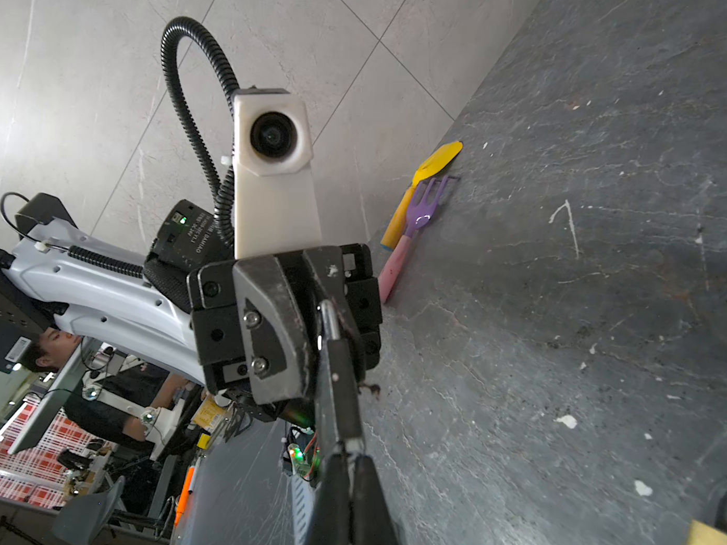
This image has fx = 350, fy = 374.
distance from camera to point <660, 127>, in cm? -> 30 cm
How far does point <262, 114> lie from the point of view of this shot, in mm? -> 157 mm
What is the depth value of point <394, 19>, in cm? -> 64 cm
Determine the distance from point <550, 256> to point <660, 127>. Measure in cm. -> 13 cm
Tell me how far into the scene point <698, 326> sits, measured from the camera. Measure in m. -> 0.22 m
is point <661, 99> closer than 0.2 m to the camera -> nope
